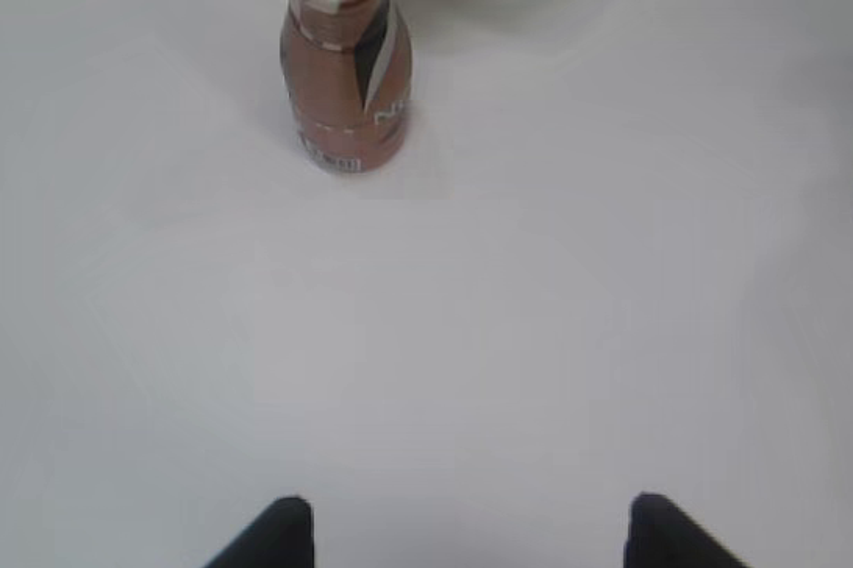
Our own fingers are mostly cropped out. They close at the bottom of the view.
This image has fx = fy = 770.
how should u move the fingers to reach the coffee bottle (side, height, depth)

4.6 centimeters to the left, 7.5 centimeters up and 21.9 centimeters forward

